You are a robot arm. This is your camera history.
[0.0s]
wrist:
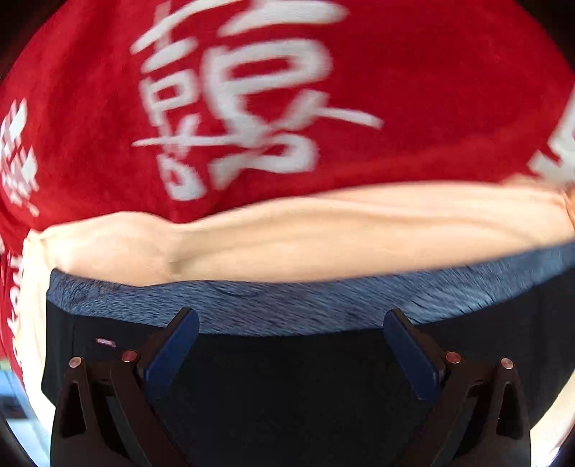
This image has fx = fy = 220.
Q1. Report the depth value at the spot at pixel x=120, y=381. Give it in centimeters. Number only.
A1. 4.4

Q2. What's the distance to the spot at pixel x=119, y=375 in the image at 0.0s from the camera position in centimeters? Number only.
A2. 4.7

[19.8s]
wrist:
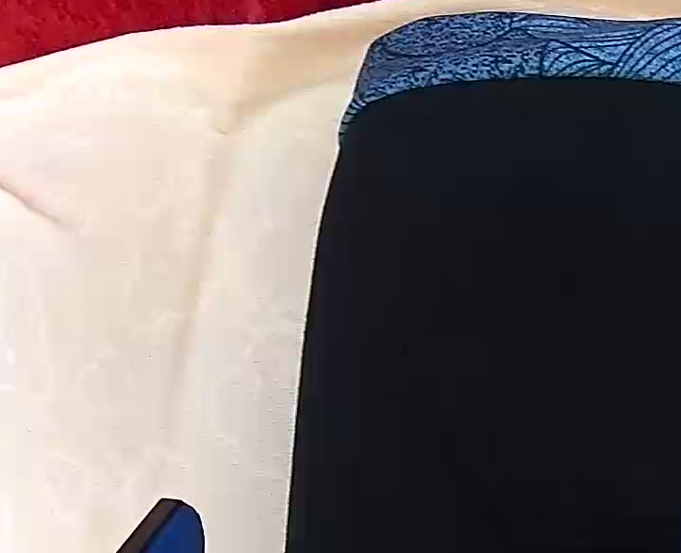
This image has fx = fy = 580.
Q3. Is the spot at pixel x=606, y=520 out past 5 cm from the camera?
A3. Yes

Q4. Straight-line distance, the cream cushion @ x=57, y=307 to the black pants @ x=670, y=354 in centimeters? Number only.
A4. 29.3

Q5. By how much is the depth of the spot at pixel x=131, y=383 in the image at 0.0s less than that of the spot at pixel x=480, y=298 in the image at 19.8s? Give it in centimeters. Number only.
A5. 9.9

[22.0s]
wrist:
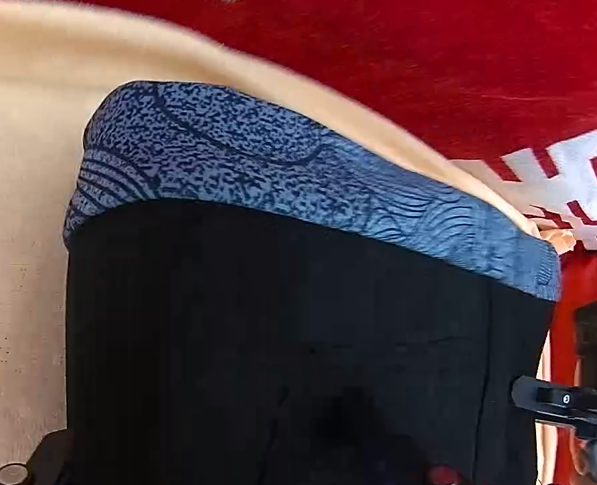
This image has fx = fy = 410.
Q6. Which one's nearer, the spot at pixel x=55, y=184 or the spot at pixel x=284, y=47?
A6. spot at pixel x=55, y=184

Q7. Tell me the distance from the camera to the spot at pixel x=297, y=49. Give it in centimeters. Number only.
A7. 17.2

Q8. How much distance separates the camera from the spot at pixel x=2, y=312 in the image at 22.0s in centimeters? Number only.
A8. 10.7

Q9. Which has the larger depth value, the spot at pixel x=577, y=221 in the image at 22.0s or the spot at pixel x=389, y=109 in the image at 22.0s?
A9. spot at pixel x=577, y=221 in the image at 22.0s

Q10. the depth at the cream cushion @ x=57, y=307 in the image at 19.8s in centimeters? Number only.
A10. 29.6

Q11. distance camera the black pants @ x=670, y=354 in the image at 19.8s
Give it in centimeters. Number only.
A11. 12.3

